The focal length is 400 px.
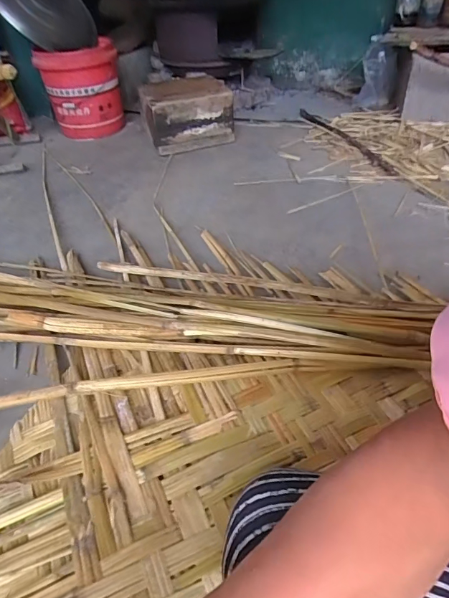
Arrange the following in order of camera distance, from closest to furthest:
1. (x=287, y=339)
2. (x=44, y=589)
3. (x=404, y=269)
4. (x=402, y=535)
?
(x=402, y=535)
(x=44, y=589)
(x=287, y=339)
(x=404, y=269)

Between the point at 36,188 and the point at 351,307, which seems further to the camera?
the point at 36,188

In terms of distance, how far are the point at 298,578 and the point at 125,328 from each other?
0.439m

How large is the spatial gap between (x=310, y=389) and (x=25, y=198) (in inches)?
38.98

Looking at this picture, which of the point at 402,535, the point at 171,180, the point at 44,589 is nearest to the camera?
the point at 402,535

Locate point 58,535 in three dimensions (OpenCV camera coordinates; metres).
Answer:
(-0.175, 0.250, 0.425)

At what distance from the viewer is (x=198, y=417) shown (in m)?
0.522

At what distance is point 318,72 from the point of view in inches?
72.46

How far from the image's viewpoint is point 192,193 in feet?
3.524

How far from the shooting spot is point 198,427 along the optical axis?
510 millimetres

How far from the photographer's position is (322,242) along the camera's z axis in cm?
86.5

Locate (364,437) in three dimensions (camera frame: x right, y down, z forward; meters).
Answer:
(0.170, 0.169, 0.489)

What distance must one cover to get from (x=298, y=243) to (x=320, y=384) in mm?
397

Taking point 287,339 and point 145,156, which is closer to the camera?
point 287,339

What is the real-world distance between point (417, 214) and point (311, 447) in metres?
0.674

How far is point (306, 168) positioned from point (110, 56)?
2.669 feet

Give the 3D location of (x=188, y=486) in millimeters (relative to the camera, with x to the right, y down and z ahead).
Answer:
(-40, 212, 455)

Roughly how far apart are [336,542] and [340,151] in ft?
3.920

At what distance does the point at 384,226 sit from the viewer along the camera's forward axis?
90.7 centimetres

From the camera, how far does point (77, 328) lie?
2.004ft

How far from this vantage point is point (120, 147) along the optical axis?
140.2 centimetres

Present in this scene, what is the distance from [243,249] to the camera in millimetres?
841

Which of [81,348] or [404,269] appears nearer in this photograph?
[81,348]
